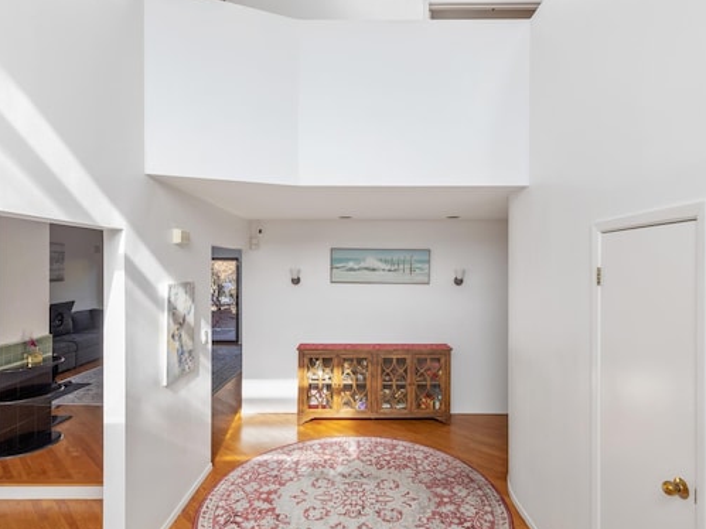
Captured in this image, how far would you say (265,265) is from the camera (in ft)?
16.3

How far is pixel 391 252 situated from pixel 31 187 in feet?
12.5

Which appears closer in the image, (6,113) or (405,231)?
(6,113)

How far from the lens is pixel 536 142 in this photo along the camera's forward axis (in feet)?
9.00

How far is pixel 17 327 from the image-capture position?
11.5 feet

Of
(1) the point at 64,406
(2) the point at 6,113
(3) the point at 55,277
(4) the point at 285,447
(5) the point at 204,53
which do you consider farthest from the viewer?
(3) the point at 55,277

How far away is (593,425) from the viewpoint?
2007 mm

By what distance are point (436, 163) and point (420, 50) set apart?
79 cm

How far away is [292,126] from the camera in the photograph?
2.82 meters

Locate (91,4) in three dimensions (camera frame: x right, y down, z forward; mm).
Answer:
(-1312, -1297, 1984)

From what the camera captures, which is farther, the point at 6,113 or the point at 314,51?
the point at 314,51

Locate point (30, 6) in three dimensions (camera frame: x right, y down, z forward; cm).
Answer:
(-133, -106, 162)

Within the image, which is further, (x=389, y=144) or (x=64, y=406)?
(x=64, y=406)

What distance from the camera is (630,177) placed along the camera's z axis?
1.78 m

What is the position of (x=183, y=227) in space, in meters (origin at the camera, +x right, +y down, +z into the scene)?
(-1.29, -0.28, 3.00)

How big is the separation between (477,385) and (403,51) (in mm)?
3802

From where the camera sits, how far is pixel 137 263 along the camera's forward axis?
237 centimetres

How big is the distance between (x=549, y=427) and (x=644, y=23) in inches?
83.5

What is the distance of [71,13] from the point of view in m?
1.85

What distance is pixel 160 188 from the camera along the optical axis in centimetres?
266

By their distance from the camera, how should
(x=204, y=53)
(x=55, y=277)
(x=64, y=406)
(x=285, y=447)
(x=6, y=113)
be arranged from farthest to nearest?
(x=55, y=277) → (x=64, y=406) → (x=285, y=447) → (x=204, y=53) → (x=6, y=113)

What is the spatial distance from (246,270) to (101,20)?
3.18 metres

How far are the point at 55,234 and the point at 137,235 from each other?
6.35 m
